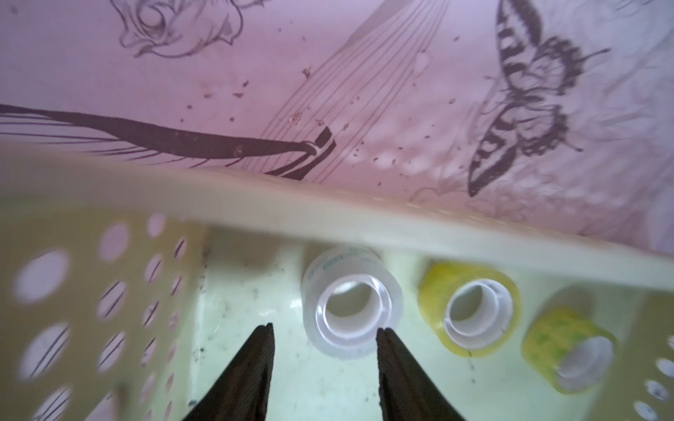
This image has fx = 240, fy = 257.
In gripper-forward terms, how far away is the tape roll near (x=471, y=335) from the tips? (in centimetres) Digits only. 2.2
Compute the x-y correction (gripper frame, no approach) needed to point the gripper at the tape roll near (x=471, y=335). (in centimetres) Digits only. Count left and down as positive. [-7.7, 2.7]
